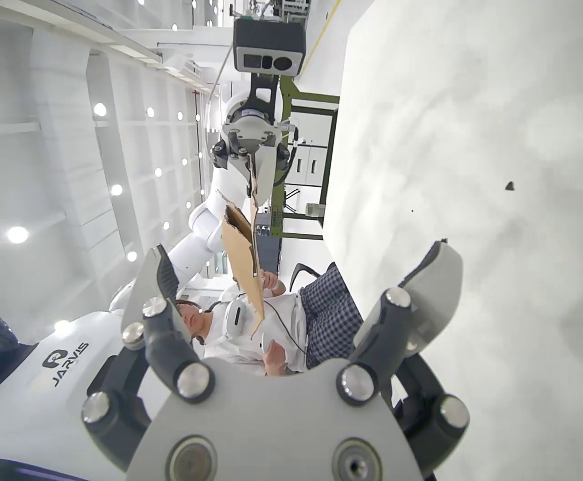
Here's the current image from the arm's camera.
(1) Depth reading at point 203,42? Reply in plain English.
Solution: The depth at point 203,42 is 375.5 centimeters.
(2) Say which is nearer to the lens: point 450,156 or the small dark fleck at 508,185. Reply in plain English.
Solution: From the camera's viewpoint, the closer of point 450,156 and the small dark fleck at 508,185 is the small dark fleck at 508,185.
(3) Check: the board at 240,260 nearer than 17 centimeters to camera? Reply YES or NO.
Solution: NO.
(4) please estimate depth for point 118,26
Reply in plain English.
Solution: Point 118,26 has a depth from the camera of 326.5 centimeters.
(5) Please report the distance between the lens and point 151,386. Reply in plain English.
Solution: Looking through the camera, point 151,386 is about 31.9 centimeters away.
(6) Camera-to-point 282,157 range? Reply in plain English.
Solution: Point 282,157 sits 24.1 centimeters from the camera.
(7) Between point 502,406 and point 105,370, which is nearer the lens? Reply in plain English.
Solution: Between point 105,370 and point 502,406, the one closer to the camera is point 502,406.
